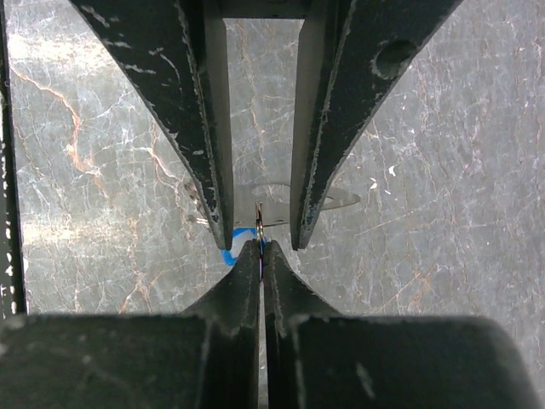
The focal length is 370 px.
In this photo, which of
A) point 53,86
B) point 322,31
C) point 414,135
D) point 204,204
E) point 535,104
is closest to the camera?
point 322,31

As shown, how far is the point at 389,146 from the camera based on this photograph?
38.1 centimetres

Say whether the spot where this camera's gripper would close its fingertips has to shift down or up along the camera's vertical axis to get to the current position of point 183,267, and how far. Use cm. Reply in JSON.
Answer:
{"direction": "down", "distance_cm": 4.2}

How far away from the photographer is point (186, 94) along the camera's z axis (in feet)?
0.26

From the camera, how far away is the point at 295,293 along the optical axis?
91 mm

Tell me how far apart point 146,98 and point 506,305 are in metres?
0.50

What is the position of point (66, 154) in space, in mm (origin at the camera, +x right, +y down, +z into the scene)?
(-176, -43, 311)

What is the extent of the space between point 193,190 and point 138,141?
6.5 cm

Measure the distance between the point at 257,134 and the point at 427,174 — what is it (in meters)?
0.19

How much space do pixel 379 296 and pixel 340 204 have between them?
11.4cm

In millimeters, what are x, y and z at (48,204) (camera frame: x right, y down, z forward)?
(-194, 0, 313)

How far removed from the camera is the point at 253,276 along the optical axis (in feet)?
0.34

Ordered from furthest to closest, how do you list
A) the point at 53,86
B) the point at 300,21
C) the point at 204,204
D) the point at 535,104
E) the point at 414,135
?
1. the point at 535,104
2. the point at 414,135
3. the point at 300,21
4. the point at 53,86
5. the point at 204,204

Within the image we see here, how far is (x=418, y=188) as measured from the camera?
0.40 meters

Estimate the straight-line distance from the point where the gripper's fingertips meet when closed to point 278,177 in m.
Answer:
0.21

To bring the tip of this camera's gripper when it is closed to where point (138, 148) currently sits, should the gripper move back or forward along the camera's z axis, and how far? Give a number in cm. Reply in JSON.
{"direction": "forward", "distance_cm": 17.4}

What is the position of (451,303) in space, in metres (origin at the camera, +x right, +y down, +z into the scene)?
(0.208, 0.115, 0.429)

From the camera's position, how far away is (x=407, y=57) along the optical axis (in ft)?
0.24

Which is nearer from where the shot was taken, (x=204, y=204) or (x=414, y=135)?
(x=204, y=204)

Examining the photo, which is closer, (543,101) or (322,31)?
(322,31)

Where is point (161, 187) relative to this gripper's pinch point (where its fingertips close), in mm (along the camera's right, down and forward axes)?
(-97, -33, 184)

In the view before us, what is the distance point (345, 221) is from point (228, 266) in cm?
12.7

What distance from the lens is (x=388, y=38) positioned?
0.07m

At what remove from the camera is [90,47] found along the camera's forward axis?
0.995ft

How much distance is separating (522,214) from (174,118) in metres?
0.47

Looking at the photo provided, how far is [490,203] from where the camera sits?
0.42 metres

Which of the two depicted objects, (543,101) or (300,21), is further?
(543,101)
